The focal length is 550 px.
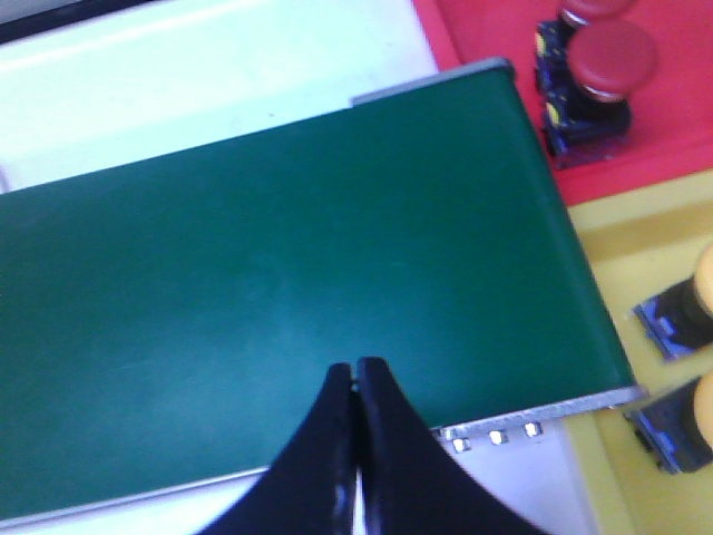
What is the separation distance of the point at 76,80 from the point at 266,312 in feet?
0.837

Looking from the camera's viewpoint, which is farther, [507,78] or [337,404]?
[507,78]

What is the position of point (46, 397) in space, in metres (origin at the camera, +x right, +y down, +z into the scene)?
(-0.127, 0.059, 0.229)

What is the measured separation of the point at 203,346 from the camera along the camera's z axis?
22.9 cm

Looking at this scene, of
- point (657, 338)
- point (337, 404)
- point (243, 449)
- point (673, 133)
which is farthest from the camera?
point (673, 133)

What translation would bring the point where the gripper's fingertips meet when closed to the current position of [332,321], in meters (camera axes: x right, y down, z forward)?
(-0.012, -0.004, 0.111)

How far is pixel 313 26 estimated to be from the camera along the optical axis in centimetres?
37.2

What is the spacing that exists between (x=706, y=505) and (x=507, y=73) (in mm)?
219

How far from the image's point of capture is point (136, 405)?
0.224 meters

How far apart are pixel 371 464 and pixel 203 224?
18.8cm

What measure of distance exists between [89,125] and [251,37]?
12.2 centimetres

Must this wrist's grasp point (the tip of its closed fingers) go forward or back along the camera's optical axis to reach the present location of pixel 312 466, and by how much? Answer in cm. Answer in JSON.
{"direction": "back", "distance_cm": 4.1}

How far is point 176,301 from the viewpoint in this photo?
237 mm

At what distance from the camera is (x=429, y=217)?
0.782ft

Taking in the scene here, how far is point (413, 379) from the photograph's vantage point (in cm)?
21.7

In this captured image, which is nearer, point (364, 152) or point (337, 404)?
point (337, 404)

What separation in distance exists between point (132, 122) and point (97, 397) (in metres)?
0.202

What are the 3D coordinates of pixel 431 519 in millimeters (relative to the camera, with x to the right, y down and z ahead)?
(9, 30, 62)

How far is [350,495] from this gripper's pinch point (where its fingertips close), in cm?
4.6

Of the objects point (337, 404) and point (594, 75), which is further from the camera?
point (594, 75)

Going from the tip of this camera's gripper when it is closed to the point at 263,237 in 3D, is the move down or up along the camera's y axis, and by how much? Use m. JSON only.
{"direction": "up", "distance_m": 0.039}

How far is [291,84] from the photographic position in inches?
14.13

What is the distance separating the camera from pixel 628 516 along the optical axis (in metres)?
0.234

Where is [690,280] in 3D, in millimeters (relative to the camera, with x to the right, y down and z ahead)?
(142, 11, 234)

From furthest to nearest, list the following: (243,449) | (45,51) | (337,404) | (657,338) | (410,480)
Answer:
(45,51) > (657,338) > (243,449) > (337,404) > (410,480)

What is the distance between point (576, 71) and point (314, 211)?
0.444 ft

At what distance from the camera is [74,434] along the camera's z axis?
22.3 centimetres
